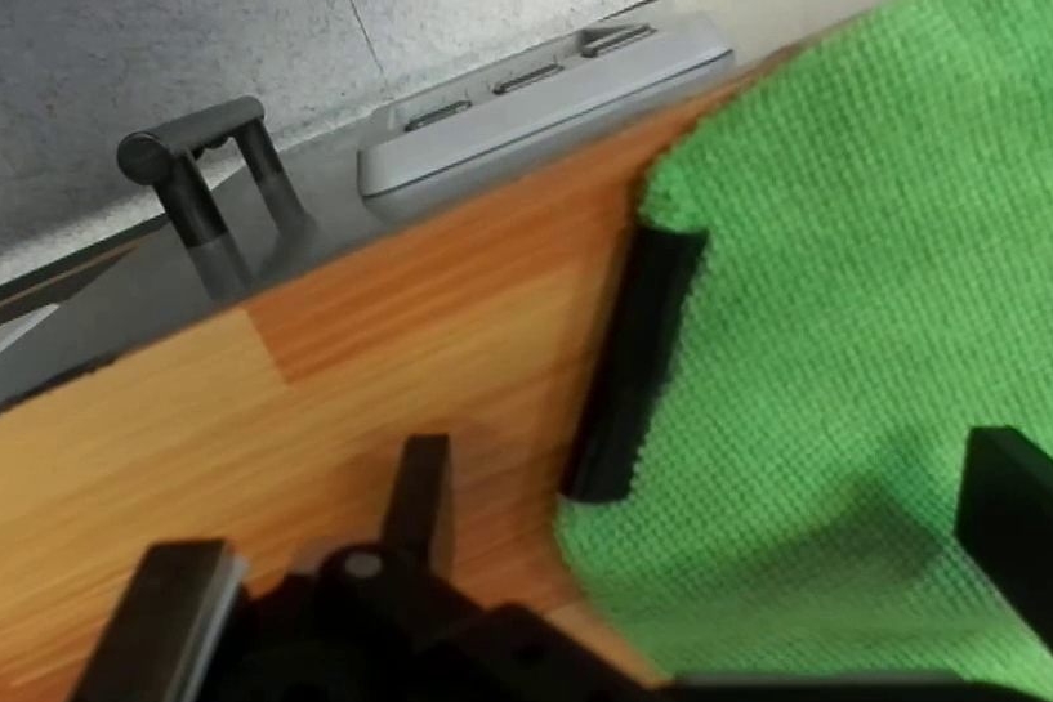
Operator: How far into the scene is the cloth, counting from the camera?
Robot: 16.3 cm
Operator: How far into the scene is the black strip, counting from the camera?
Robot: 16.7 cm
Operator: How far into the scene is the black handle, counting from the camera?
Robot: 31.3 cm
Operator: Let me know the length of the black strip.
Robot: 5.2 cm
Operator: how wide the black strip is?
Robot: 1.3 cm
